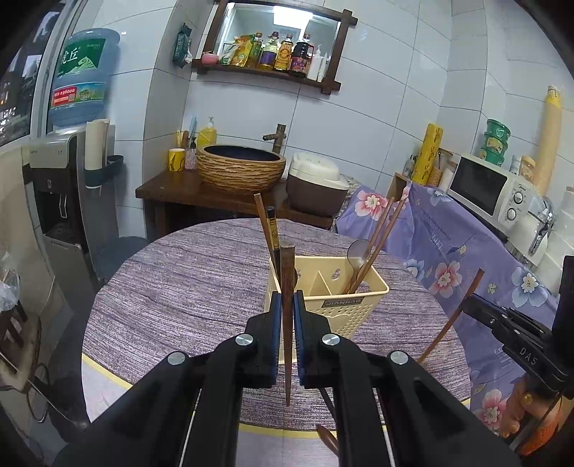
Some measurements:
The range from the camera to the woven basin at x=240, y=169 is 29.1 in.
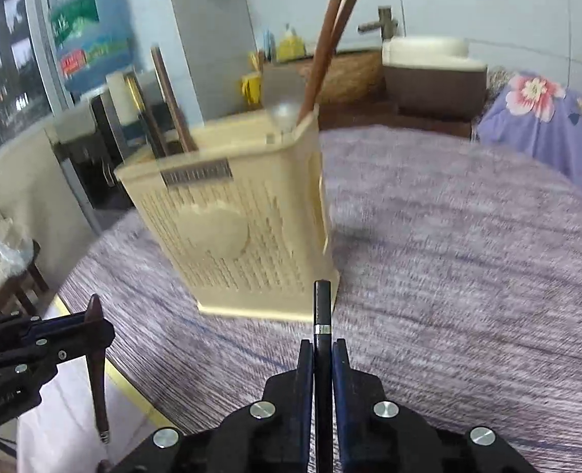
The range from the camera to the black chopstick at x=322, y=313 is 4.9 in.
